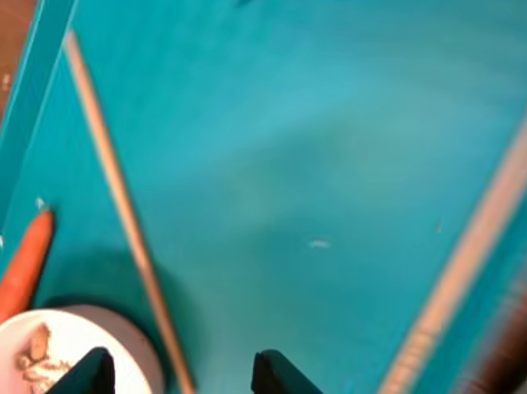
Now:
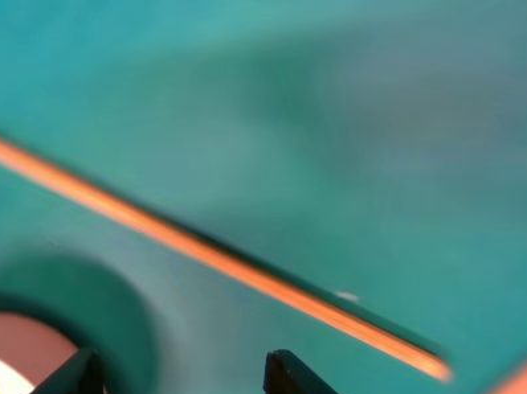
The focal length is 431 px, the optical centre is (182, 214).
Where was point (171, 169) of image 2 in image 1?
[188, 181]
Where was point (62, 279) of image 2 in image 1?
[131, 281]
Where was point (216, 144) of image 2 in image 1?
[213, 157]
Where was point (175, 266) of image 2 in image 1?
[207, 247]
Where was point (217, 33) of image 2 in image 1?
[197, 88]
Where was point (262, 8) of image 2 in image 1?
[220, 66]
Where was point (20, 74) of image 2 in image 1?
[77, 148]
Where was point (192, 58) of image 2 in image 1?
[185, 107]
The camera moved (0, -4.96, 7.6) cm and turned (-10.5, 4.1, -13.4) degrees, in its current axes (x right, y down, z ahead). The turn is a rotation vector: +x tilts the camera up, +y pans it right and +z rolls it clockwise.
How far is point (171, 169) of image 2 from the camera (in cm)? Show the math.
Match in image 1: (188, 181)
Lens distortion: small
Without the rotation = (188, 181) rotated by (10.5, -4.1, 13.4) degrees = (174, 99)
Disparity in y = 99 − 169 = -70 px
Pixels from centre = 99 − 214 = -115 px
Depth = (focal length × move down − pixels from centre × move ahead) / disparity = (431 × (-4.96) − (-115) × 7.6) / (-70) = (-2137.76 − (-874)) / (-70) = -1263.76 / (-70) = 18.1 cm
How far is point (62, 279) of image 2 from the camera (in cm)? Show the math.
Match in image 1: (131, 281)
Lens distortion: small
Without the rotation = (131, 281) rotated by (10.5, -4.1, 13.4) degrees = (95, 185)
Disparity in y = 185 − 279 = -94 px
Pixels from centre = 185 − 214 = -29 px
Depth = (focal length × move down − pixels from centre × move ahead) / disparity = (431 × (-4.96) − (-29) × 7.6) / (-94) = (-2137.76 − (-220.4)) / (-94) = -1917.36 / (-94) = 20.4 cm
